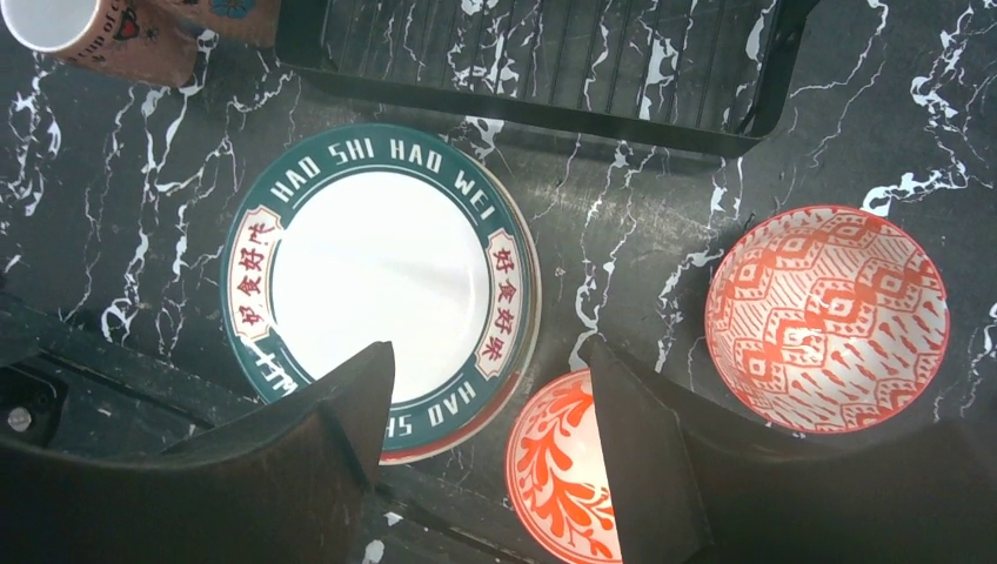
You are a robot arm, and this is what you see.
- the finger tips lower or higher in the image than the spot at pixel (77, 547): Higher
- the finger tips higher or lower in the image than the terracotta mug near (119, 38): Lower
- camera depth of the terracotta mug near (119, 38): 30.4 cm
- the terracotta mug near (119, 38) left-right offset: Left 21.9 cm
